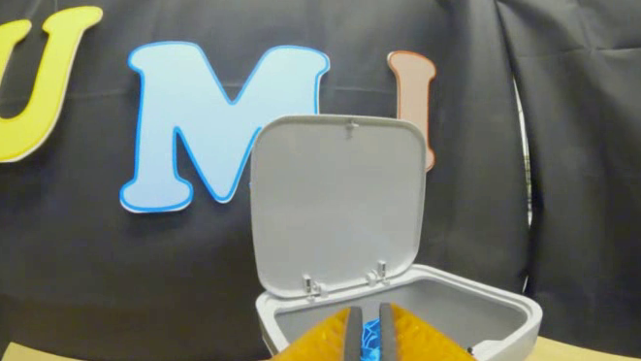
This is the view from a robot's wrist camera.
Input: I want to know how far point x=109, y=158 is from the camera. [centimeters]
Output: 41.2
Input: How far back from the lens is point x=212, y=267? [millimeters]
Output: 474
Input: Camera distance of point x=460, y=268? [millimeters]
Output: 671
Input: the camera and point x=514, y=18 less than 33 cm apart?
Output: no
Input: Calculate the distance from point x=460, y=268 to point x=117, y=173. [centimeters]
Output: 75.1
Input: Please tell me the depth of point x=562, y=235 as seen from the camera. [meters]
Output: 0.630
